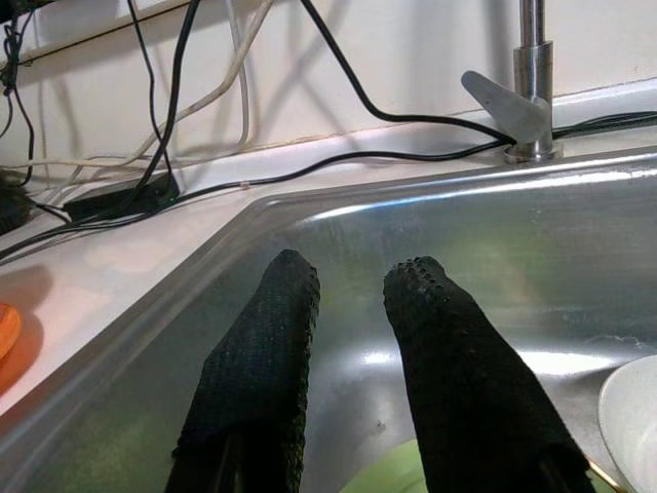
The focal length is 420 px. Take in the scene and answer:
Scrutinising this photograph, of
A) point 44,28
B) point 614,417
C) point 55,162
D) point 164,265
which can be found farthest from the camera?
point 55,162

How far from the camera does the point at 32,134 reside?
1.901 ft

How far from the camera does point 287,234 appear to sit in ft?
1.164

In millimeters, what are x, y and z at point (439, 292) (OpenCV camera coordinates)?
(22, 10, 81)

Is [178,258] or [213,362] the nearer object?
[213,362]

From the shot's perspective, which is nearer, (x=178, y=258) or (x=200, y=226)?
(x=178, y=258)

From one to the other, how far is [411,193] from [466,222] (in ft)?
0.169

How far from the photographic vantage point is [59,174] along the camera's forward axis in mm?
587

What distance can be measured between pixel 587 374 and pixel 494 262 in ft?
0.418

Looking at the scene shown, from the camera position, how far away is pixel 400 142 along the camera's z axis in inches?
16.74

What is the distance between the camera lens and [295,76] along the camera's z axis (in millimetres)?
441

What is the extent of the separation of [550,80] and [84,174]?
0.586m

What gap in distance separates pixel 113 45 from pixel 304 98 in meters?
0.242

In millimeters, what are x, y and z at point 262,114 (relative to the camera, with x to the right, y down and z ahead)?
(-78, -147, 471)

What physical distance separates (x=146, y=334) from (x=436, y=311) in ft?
0.725

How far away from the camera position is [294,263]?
0.303 feet

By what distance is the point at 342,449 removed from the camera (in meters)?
0.344

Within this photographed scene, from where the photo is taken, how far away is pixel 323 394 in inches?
14.52

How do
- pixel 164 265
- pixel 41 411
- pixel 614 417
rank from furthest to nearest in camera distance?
pixel 164 265 → pixel 614 417 → pixel 41 411

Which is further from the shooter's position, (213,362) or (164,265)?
(164,265)

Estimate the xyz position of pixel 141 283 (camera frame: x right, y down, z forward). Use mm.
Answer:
(-146, 33, 313)

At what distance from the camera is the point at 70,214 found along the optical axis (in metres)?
0.529

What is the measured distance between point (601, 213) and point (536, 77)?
11.6 centimetres
